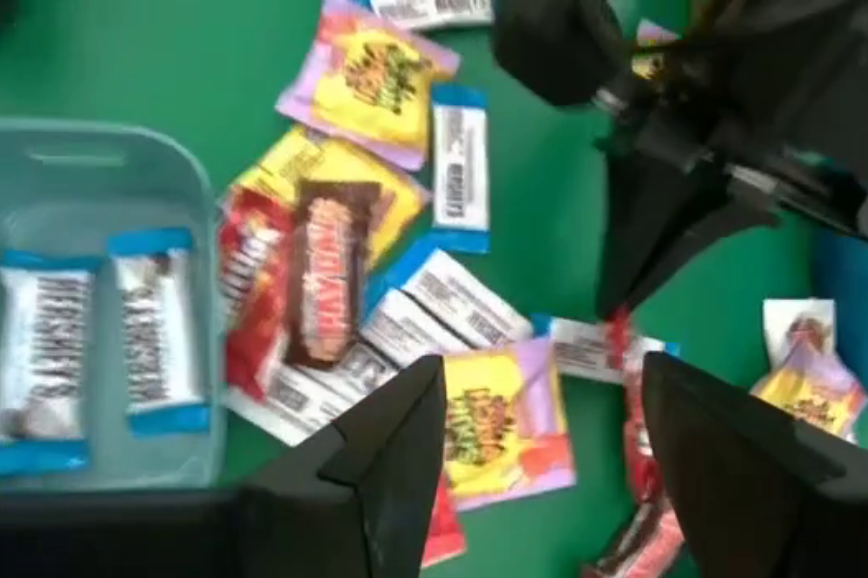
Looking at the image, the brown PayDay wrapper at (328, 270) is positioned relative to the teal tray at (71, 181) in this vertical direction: down.
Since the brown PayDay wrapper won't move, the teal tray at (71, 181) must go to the right in the image to meet it.
